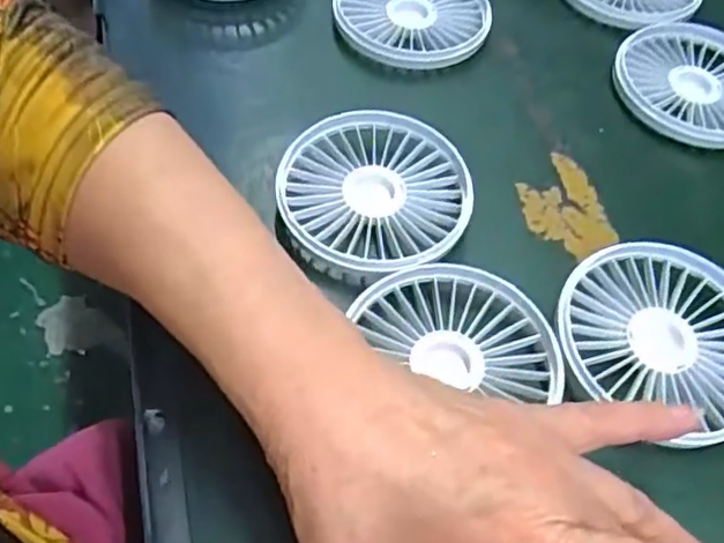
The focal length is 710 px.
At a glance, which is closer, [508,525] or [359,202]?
[508,525]

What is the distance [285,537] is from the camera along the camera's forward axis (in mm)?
250

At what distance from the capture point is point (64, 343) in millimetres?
1061

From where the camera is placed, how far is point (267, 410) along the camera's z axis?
208 mm

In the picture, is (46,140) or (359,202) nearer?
(46,140)

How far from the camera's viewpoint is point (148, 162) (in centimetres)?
25.0

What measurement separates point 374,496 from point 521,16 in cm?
34.0

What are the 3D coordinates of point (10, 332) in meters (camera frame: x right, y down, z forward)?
(-0.530, 0.092, 1.062)

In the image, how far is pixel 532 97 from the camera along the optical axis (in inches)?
15.43

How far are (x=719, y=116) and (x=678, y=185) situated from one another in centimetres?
5.5

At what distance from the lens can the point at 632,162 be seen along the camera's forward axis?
1.229ft

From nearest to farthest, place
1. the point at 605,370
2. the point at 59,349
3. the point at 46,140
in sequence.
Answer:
1. the point at 46,140
2. the point at 605,370
3. the point at 59,349

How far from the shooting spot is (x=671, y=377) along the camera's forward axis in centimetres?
29.0

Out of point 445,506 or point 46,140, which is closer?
point 445,506

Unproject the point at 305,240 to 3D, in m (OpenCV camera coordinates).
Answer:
(-0.025, -0.013, 0.311)

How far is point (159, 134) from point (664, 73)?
0.293m

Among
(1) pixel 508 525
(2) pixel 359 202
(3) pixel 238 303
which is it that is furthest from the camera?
(2) pixel 359 202

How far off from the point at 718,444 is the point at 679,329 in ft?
0.159

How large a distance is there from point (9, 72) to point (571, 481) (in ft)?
0.775

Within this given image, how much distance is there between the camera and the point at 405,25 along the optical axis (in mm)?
417

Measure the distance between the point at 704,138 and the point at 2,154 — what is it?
0.334 metres

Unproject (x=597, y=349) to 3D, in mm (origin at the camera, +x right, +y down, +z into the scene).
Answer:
(98, 32, 295)

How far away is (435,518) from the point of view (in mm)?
192
